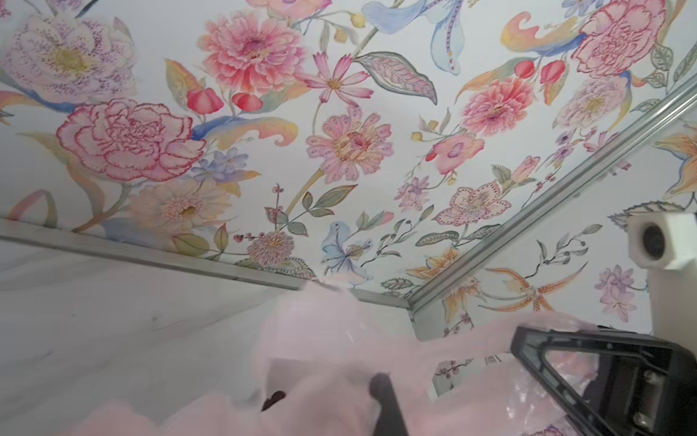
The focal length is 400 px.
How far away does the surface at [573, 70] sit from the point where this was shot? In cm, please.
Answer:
approx. 62.2 centimeters
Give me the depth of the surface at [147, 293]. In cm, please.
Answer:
approx. 59.0 centimeters
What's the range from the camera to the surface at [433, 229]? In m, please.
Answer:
approx. 0.875 meters
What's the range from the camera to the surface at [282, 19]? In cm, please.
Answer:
approx. 44.4 centimeters
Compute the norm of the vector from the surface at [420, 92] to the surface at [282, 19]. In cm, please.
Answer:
approx. 23.5 centimeters
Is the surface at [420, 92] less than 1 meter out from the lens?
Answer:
yes
